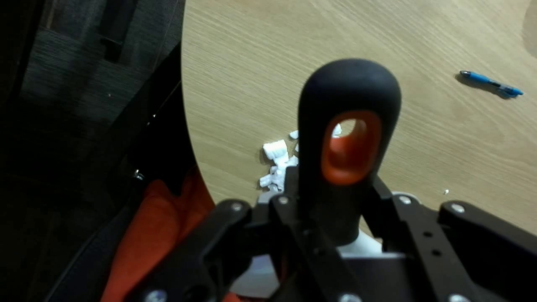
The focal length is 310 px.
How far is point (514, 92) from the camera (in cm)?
52.1
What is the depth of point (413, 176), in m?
0.542
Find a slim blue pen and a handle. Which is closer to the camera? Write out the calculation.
Slim blue pen: at (509, 90), depth ≈ 51.8 cm
Handle: at (351, 90), depth ≈ 9.9 cm
Comparison: 9.9 < 51.8
Closer to the camera: handle
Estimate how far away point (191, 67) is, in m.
0.390
